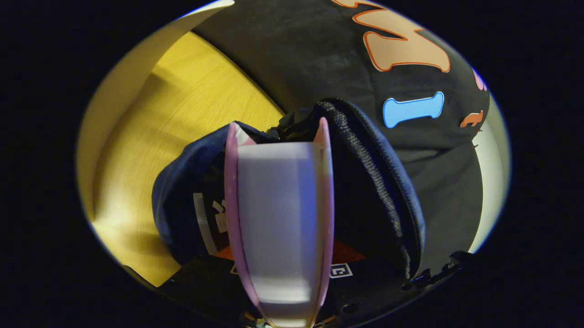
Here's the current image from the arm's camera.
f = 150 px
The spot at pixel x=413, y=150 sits 34.3 cm from the camera.
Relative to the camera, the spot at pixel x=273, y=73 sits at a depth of 29.9 cm.
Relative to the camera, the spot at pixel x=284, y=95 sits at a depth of 37.2 cm.
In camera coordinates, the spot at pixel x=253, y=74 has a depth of 31.6 cm.
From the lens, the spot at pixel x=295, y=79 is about 30.9 cm away.
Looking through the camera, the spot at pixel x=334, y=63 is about 24.5 cm away.
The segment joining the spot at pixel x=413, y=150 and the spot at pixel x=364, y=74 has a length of 30.0 cm.
